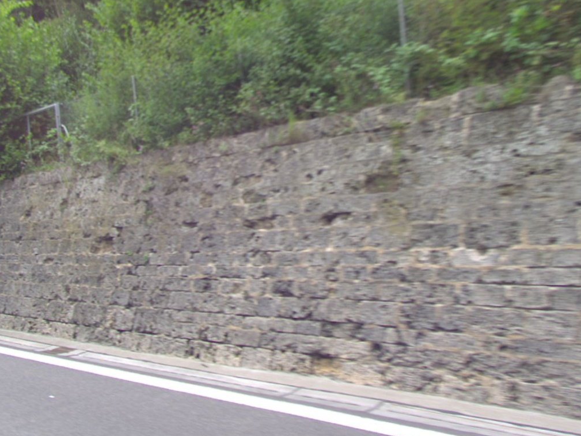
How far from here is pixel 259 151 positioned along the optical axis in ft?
26.1

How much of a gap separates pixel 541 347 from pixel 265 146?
13.9 ft

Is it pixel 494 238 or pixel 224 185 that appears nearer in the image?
pixel 494 238

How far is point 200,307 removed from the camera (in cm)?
775

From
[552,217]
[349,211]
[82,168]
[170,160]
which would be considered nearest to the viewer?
[552,217]

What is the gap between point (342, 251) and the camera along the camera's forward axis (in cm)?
666

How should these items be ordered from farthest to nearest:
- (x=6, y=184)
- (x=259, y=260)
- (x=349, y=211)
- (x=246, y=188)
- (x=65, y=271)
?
(x=6, y=184), (x=65, y=271), (x=246, y=188), (x=259, y=260), (x=349, y=211)

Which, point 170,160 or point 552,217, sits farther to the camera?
point 170,160

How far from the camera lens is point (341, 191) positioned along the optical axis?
6.95 meters

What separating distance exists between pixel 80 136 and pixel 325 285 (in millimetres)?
8111

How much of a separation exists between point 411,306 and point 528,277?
44.4 inches

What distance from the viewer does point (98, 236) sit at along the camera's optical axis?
31.8 ft

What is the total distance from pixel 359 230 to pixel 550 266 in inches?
78.9

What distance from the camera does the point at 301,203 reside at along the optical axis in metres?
7.26

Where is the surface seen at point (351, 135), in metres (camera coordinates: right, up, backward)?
(0.72, 0.97, -7.14)

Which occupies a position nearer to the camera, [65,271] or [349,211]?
[349,211]

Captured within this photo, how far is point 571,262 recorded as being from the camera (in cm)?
530

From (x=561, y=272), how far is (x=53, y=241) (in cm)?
856

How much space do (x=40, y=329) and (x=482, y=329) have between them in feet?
25.3

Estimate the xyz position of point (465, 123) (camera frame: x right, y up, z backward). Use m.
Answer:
(1.82, 0.96, -6.30)

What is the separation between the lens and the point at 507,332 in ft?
17.9

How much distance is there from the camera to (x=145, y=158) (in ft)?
31.1

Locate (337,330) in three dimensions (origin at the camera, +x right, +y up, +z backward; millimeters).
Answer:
(514, -1217, -6412)
